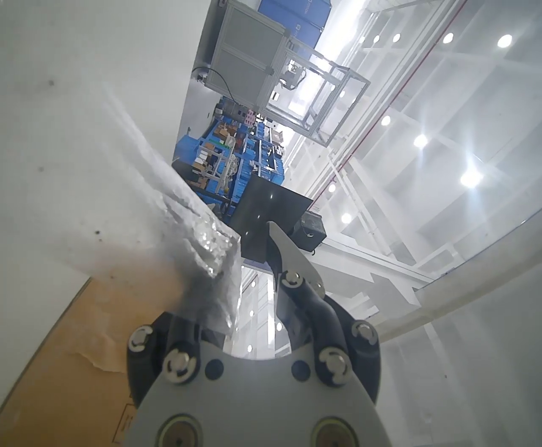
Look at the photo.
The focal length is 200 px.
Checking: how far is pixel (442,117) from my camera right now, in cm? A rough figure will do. Pixel (442,117) sits about 391 cm away.
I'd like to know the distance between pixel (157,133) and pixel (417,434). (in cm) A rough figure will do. approx 603 cm
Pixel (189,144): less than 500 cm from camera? Yes
